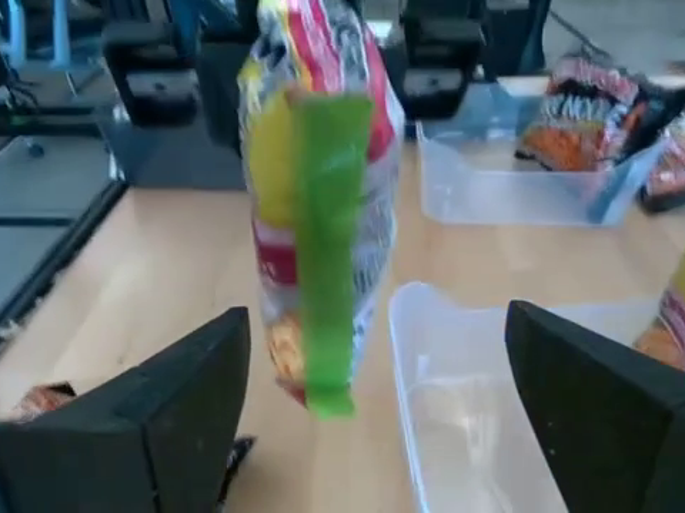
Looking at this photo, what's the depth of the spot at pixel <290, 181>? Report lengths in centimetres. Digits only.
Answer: 10
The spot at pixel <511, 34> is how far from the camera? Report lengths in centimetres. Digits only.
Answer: 259
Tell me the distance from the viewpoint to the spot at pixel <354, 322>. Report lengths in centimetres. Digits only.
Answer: 13
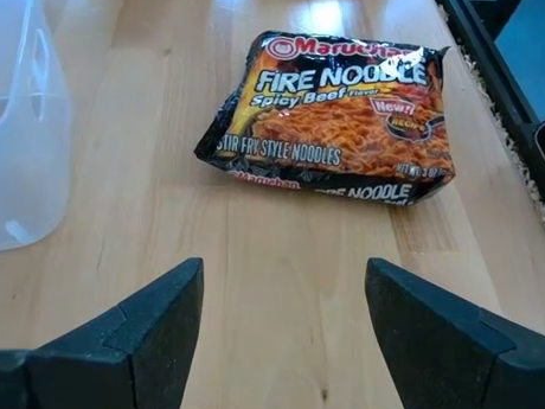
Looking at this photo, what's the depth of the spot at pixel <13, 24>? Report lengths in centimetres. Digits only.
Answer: 30
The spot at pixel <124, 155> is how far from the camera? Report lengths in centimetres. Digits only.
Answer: 23
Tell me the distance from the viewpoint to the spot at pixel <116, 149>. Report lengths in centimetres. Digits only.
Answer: 24
